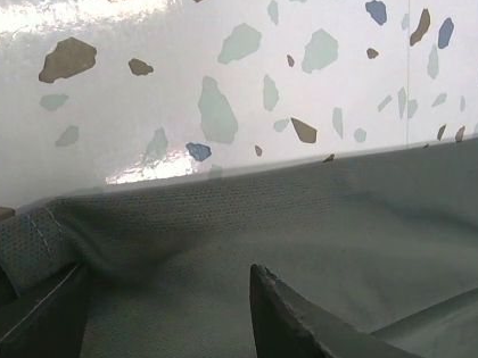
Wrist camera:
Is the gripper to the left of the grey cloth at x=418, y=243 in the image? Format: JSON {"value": true}
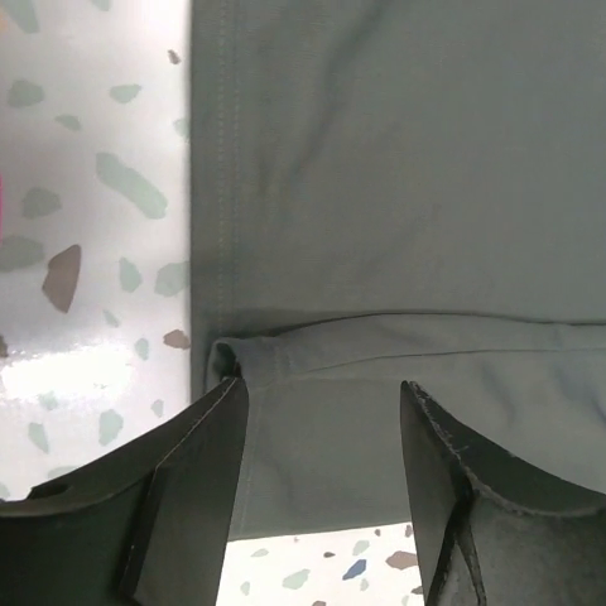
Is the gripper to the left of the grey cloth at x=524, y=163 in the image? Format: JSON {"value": true}
